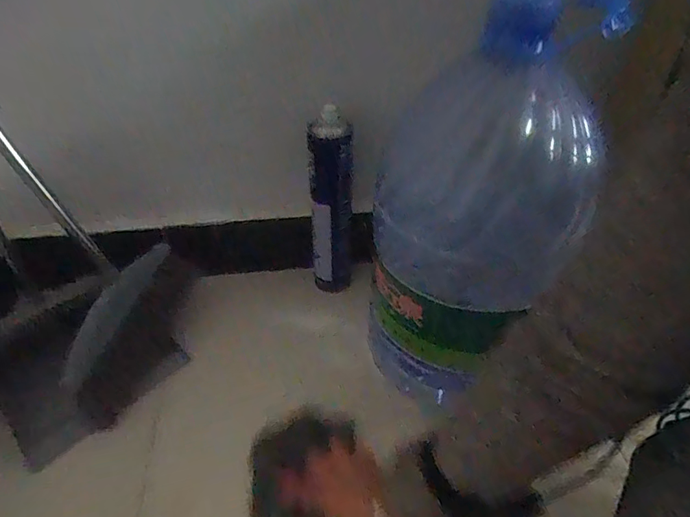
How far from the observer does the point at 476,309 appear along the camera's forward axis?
47.2 cm

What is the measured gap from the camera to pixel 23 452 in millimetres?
563

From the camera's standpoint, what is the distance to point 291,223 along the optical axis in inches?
30.11

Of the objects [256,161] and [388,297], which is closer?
[388,297]

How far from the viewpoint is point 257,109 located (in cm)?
55.0

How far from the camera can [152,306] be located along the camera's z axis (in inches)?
25.89

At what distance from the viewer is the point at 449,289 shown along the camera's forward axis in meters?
0.471

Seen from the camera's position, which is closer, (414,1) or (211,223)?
(414,1)

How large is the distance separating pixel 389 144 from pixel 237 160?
0.214 metres

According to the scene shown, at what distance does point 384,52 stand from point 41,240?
57.4 cm

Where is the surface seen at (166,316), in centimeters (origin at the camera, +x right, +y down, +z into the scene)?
(-25.3, 8.3, 66.3)

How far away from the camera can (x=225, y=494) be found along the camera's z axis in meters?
0.567

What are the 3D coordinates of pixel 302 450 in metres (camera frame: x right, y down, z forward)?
(-0.049, 0.223, 0.541)

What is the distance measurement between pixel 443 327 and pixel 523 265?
0.349 ft

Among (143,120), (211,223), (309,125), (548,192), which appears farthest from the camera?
(211,223)

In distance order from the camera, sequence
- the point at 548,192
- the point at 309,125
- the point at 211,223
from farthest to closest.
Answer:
the point at 211,223, the point at 309,125, the point at 548,192

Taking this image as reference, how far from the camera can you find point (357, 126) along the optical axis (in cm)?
62.8

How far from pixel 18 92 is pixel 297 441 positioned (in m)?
0.519

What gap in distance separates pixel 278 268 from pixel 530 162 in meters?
0.506

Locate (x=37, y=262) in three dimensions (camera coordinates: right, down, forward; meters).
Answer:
(-0.465, 0.005, 0.704)

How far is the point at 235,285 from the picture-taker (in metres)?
0.764

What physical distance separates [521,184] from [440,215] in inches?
3.02

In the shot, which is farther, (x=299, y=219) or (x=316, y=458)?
(x=299, y=219)
